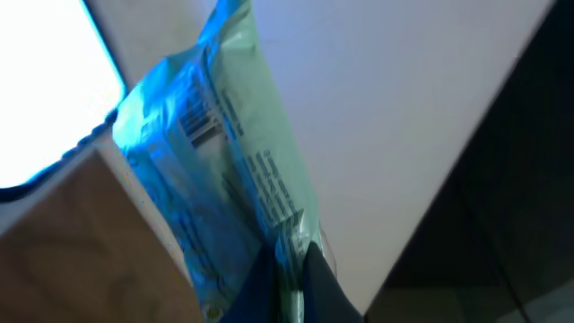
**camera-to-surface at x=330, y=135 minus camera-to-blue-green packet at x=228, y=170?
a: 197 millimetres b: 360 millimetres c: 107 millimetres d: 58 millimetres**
a

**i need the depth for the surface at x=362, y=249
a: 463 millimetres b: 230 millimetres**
a

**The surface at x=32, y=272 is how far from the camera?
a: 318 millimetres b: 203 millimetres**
b

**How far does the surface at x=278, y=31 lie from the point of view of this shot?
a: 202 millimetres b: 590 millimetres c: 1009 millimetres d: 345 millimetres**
a

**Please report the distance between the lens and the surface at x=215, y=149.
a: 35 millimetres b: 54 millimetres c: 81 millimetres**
c

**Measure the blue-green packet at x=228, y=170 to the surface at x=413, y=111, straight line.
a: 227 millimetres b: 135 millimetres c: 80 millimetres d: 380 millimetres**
a

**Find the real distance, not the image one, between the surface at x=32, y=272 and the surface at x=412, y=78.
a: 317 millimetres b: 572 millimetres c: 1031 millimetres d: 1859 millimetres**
a

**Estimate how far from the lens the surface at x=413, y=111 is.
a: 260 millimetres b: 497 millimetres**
a

